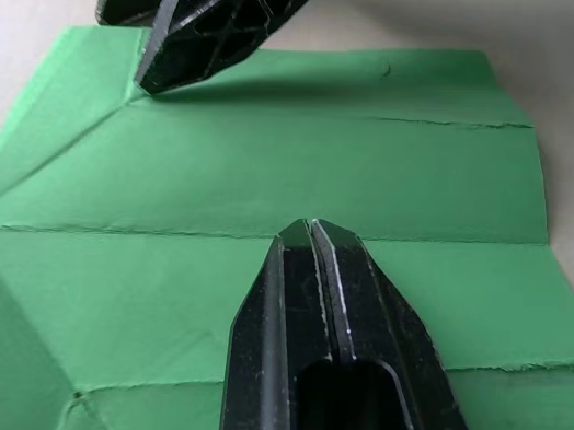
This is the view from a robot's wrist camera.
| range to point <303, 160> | 4.5 in. |
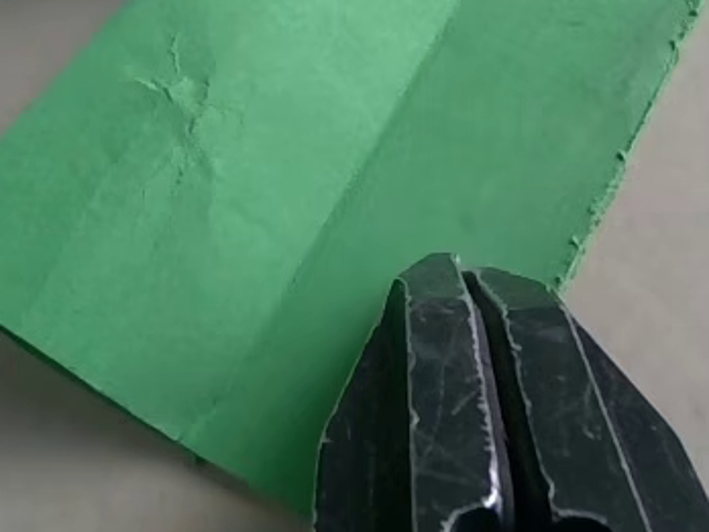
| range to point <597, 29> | 4.9 in. |
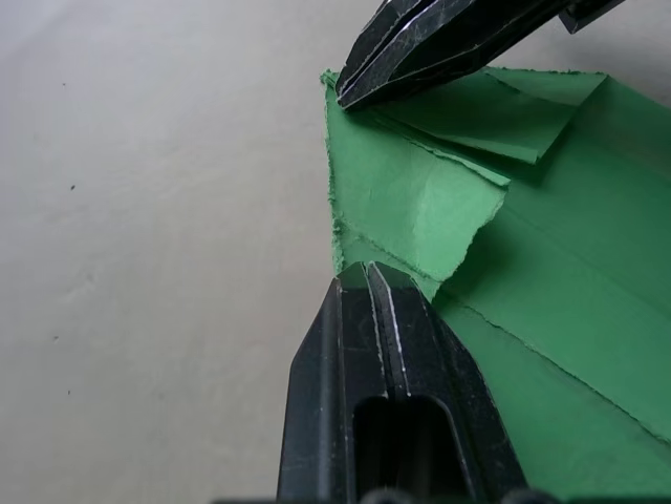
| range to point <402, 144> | 4.9 in. |
